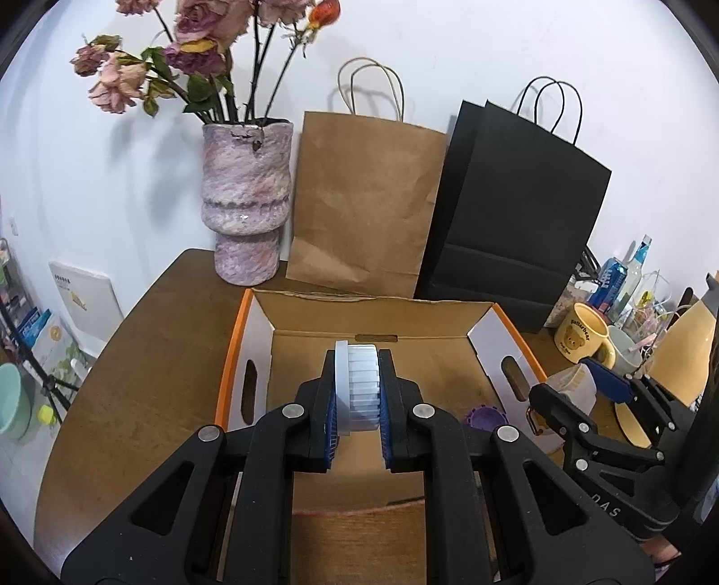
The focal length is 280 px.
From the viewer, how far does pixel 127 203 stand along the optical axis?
0.416 meters

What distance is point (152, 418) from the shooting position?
19.8 centimetres

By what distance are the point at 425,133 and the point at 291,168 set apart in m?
0.198

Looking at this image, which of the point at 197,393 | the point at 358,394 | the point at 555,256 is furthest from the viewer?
the point at 555,256

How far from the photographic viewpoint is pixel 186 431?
20.2 centimetres

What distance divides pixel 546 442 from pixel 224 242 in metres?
0.462

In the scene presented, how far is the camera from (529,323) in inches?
16.34

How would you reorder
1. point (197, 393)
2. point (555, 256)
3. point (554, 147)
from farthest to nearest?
point (555, 256), point (554, 147), point (197, 393)

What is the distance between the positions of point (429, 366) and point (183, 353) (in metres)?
0.304

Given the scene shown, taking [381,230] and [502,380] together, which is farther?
[381,230]

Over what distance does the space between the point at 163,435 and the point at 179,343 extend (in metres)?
0.125

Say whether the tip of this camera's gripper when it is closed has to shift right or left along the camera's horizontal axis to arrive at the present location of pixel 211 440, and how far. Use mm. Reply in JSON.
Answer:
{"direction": "left", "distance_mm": 38}

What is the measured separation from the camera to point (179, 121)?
339 millimetres

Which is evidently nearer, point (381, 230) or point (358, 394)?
point (358, 394)

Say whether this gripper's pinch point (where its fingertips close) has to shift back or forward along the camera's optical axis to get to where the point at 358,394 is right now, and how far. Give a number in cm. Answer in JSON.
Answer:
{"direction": "back", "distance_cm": 3.8}

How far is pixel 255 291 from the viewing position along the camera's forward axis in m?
0.289

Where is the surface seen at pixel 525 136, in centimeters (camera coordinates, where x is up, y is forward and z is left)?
(18.8, 26.5, -21.1)

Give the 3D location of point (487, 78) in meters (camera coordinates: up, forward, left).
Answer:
(0.311, 0.297, -0.197)

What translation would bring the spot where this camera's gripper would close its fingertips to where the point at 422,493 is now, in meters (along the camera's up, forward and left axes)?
(-0.157, 0.067, -0.060)

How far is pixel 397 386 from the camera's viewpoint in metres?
0.087

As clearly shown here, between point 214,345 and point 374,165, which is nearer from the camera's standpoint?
point 214,345

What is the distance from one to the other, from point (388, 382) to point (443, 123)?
39.7 centimetres

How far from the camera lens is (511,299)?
391 mm

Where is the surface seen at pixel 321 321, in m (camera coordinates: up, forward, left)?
(-0.043, 0.330, 0.044)

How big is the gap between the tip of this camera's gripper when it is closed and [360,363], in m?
0.031

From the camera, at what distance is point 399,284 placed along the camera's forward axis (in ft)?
1.366

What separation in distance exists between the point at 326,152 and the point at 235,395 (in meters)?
0.313
